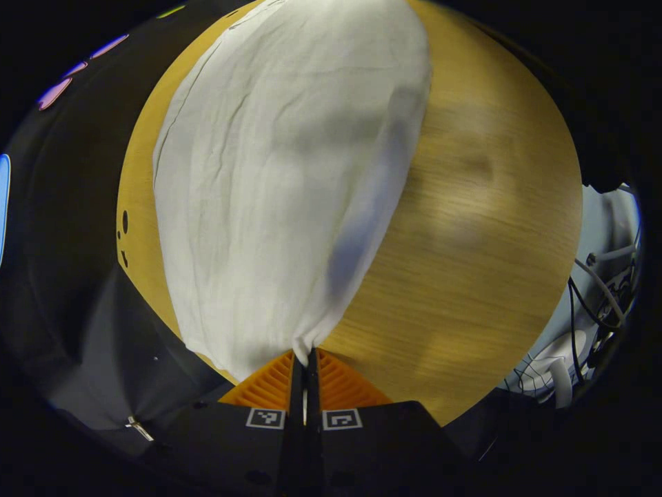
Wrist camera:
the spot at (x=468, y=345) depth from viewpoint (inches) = 3.6
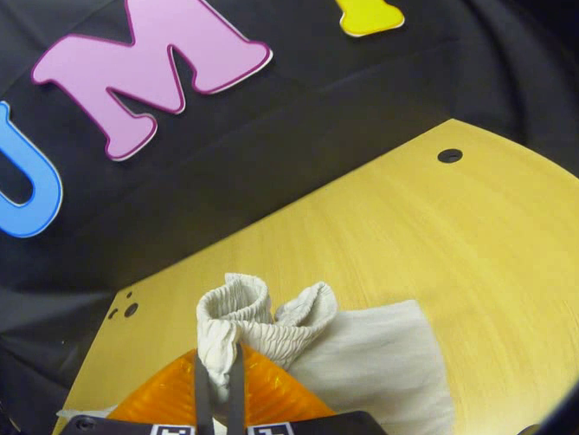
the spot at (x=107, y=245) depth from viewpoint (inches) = 20.5
